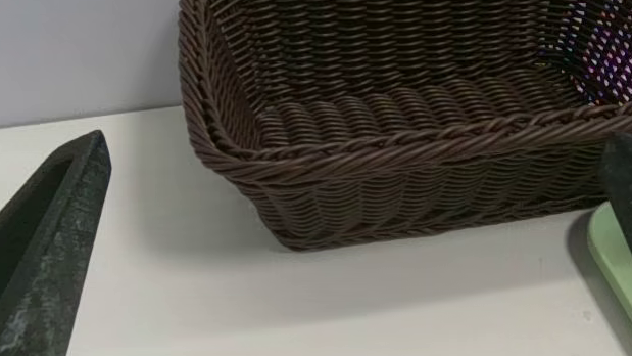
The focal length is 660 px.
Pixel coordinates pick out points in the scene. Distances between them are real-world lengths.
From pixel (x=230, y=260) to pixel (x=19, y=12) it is 22.2 centimeters.
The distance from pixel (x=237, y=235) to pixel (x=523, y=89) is 23.2 centimeters.
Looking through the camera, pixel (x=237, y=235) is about 39.5 centimeters away.
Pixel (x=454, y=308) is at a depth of 34.9 centimeters.
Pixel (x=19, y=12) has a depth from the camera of 43.0 centimeters.
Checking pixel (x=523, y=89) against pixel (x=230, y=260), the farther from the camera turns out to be pixel (x=523, y=89).
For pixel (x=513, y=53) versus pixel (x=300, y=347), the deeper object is pixel (x=513, y=53).
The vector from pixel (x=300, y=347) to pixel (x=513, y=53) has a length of 27.7 centimeters.
